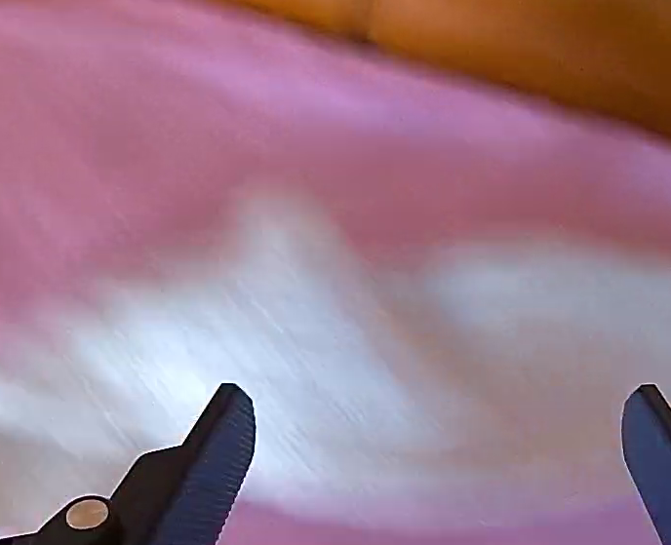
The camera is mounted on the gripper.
Question: Nearer to camera: the spot at <668, 442>, or the spot at <577, 97>?
Answer: The spot at <668, 442>.

Question: Nearer to camera: the spot at <610, 486>, or the spot at <567, 2>?
Answer: The spot at <610, 486>.

Question: Nearer to camera: the spot at <532, 40>, or the spot at <509, 231>?
Answer: The spot at <509, 231>.

Question: Work out how far the spot at <321, 289> is from the camera's viewpoint. No need to be exact.
Answer: Approx. 27 centimeters.

Question: How far is the spot at <321, 289> away from the spot at <509, 231>? No need to be exact.
Answer: Approx. 11 centimeters.

Question: If you measured straight from the spot at <532, 40> to the spot at <567, 2> with a ruler, what would you get? No need to be exact.
Answer: Approx. 4 centimeters.

